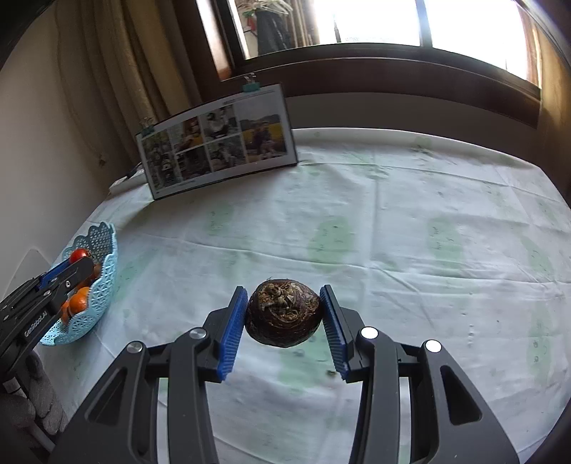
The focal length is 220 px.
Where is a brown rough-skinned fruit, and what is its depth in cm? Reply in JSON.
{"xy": [282, 312], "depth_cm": 10.2}
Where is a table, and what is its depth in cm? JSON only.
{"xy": [410, 213], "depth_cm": 21.9}
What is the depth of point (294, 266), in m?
0.205
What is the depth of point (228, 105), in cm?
30.6
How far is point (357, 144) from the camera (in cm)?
35.9
